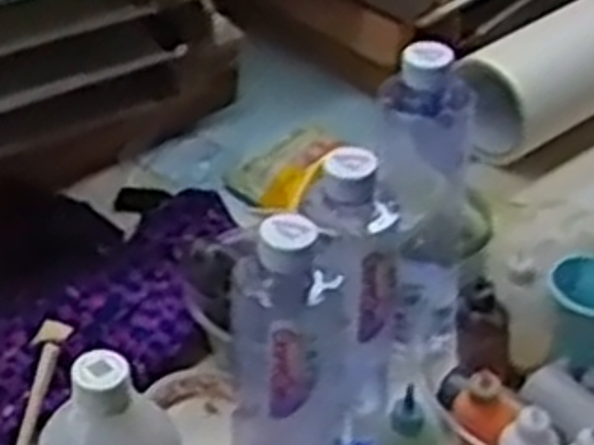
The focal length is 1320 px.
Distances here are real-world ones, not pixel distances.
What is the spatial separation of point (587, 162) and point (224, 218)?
0.35 metres

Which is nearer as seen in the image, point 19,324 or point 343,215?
point 343,215

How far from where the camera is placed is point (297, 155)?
1.13 meters

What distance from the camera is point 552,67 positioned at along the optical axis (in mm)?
1271

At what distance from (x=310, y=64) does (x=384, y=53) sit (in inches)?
3.89

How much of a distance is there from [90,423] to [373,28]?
60.8 centimetres

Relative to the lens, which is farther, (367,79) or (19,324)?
(367,79)

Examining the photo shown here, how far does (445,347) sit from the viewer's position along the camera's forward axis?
0.99m

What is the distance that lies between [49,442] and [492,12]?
719 mm

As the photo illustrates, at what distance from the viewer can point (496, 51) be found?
1.18 meters

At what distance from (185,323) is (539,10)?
1.775ft

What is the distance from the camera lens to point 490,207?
1124mm

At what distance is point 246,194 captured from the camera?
44.74 inches

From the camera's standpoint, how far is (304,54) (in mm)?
1268

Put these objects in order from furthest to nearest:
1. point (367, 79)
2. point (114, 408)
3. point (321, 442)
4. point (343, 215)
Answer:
point (367, 79)
point (321, 442)
point (343, 215)
point (114, 408)

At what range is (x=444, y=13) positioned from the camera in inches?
47.42

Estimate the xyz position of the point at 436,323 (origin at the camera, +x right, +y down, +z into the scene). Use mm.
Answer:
(103, 74, 982)

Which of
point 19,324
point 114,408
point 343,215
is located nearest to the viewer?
point 114,408

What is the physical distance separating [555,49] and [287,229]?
646mm

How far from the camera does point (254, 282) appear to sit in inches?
28.30

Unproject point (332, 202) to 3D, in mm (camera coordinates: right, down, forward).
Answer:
(20, -12, 773)

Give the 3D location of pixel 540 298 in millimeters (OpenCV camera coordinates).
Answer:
(171, 54, 943)
